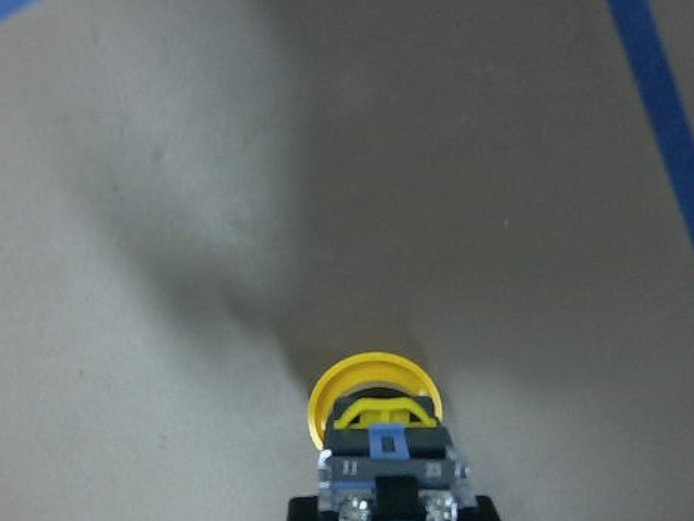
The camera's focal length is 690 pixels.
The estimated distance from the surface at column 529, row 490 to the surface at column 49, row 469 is 147mm.
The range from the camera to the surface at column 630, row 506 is 215mm.
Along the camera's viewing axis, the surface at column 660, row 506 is 216mm out.
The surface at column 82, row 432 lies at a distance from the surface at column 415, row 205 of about 119mm.
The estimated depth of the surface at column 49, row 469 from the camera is 205mm.
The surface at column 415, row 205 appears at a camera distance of 189mm.
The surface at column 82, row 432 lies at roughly 202mm from the camera.
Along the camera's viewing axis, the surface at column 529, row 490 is 213mm out.
